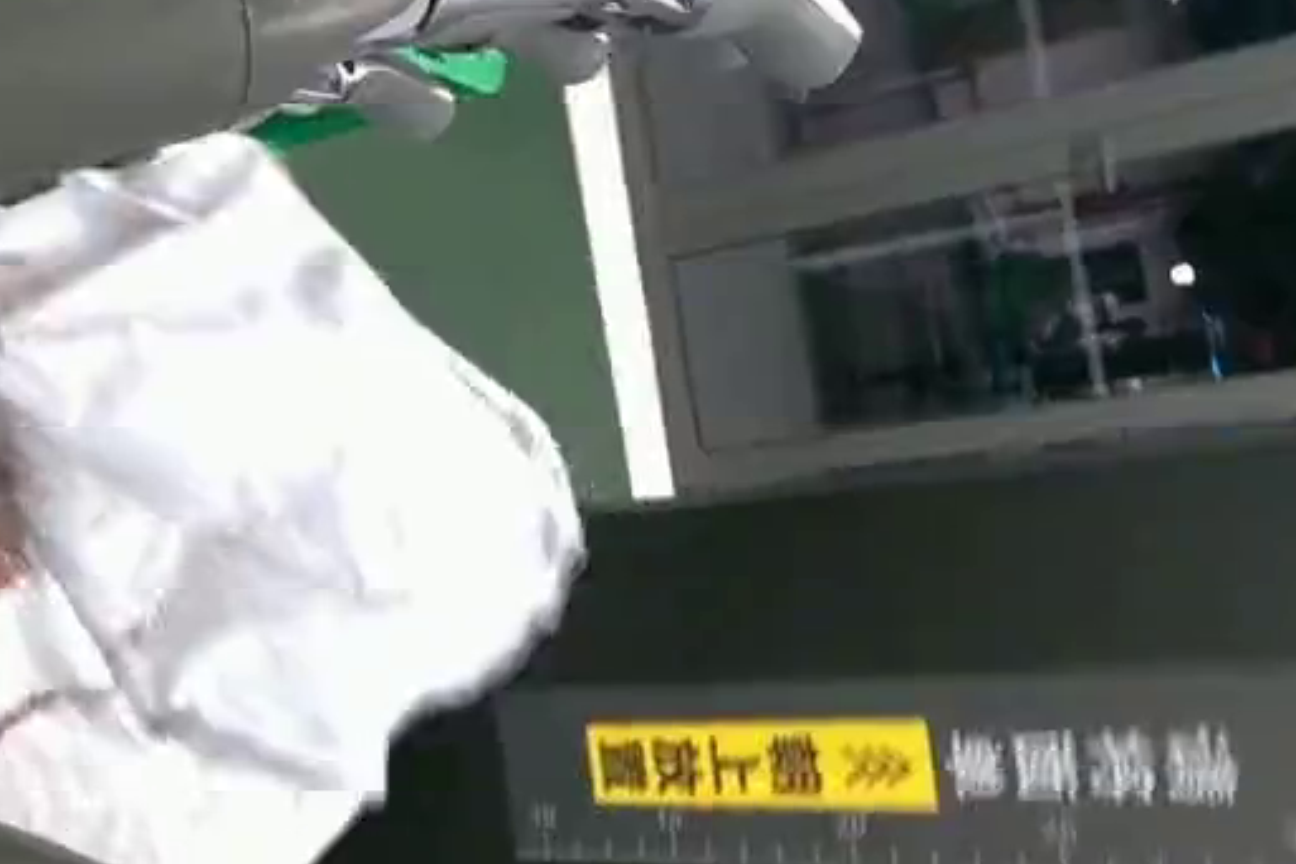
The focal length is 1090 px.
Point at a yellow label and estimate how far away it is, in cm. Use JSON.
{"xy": [716, 764], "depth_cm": 28.3}
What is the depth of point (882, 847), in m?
0.27
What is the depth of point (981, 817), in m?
0.26
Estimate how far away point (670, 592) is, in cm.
29.2
